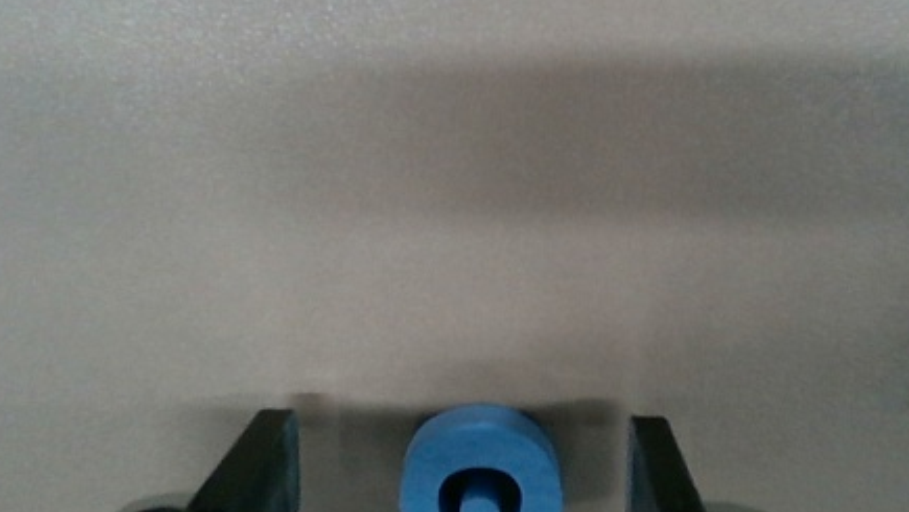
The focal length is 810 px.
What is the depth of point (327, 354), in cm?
15.9
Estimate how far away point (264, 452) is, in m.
0.139
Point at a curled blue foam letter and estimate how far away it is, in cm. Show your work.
Location: (479, 492)
Edge pixels: (402, 487), (561, 487)
Size in pixels = 561 − 402 = 159 px
Physical size ≈ 3.0 cm
Distance from the camera = focal length × physical size / size in pixels = 810 × 3.0 / 159 = 15.3 cm
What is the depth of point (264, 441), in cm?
14.2
